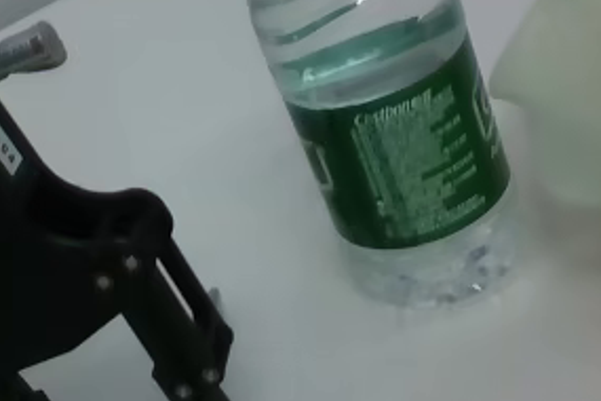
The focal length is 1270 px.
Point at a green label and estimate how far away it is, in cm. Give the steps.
Location: (408, 165)
Endpoints: (322, 186), (495, 124)
Size in pixels = √((495 − 322)² + (186 − 124)²) = 184 px
Physical size ≈ 5.5 cm
Depth = focal length × physical size ÷ size in pixels = 1270 × 5.5 ÷ 184 = 38.0 cm
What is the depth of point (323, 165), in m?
0.390
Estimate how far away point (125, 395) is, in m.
0.437
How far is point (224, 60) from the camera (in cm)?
62.7
